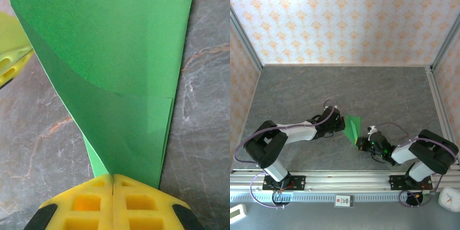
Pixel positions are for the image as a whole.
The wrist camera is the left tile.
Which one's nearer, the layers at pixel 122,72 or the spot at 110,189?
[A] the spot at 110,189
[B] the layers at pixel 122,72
[A]
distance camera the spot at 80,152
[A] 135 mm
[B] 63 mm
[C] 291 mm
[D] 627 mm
[A]
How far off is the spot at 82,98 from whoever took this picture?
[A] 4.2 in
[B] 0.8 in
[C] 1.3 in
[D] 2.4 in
[A]
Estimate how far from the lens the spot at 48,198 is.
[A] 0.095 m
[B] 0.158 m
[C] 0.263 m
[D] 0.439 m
[B]
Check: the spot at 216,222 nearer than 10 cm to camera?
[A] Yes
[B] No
[A]
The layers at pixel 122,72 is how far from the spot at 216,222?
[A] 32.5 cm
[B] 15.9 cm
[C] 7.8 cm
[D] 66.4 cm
[C]
